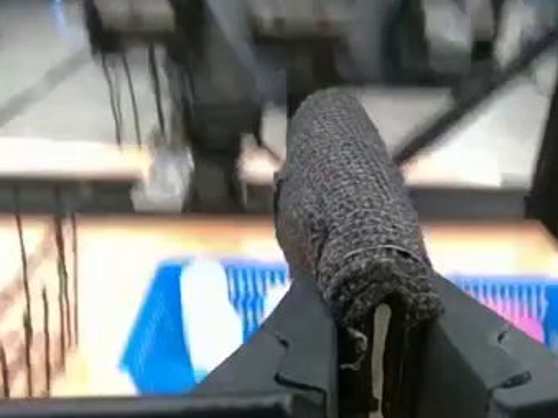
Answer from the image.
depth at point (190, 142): 55.6 centimeters
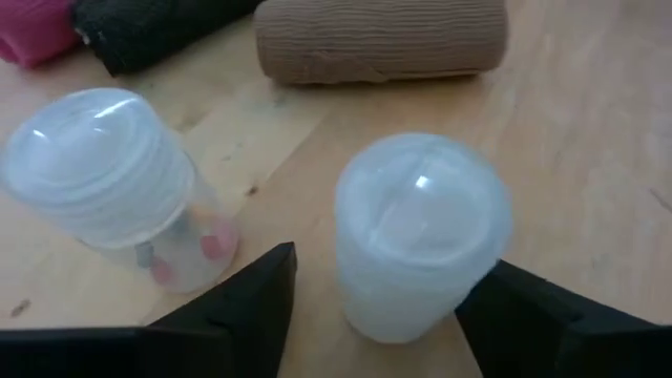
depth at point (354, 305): 9.0 centimeters
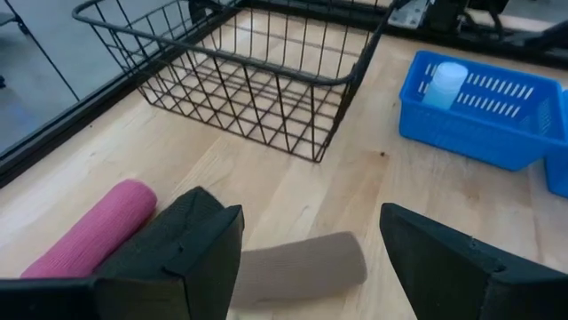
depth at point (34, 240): 25.1 centimeters
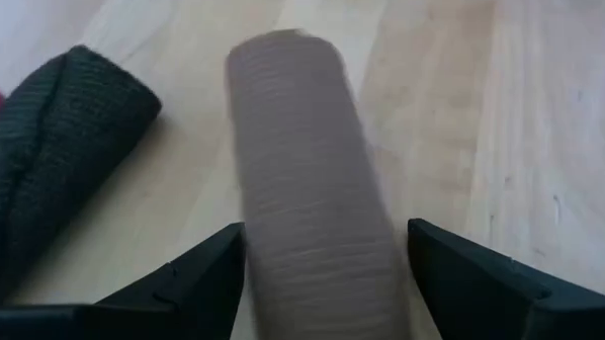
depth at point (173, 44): 14.4 centimeters
